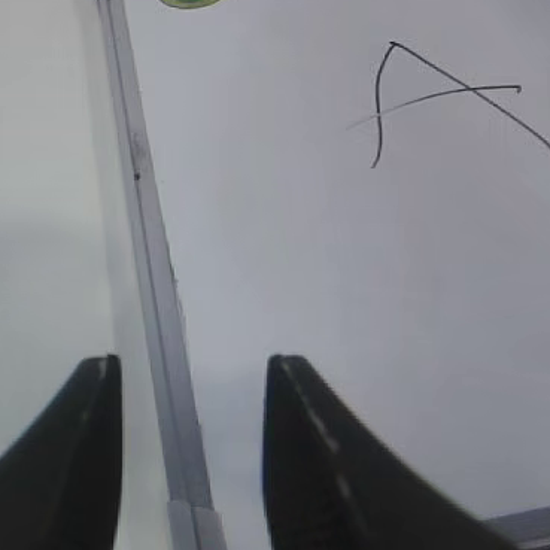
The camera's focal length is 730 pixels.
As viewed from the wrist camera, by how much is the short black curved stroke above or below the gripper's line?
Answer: up: 0.3 centimeters
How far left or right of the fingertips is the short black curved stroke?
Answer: right: 14.4 centimeters
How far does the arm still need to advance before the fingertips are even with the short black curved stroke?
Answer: approximately 41.8 centimeters
